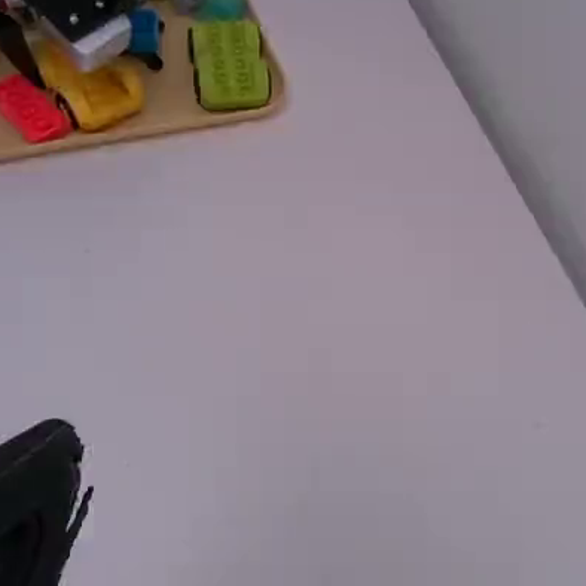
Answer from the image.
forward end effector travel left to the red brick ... 36.3 cm
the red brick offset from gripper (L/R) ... 25.2 cm left
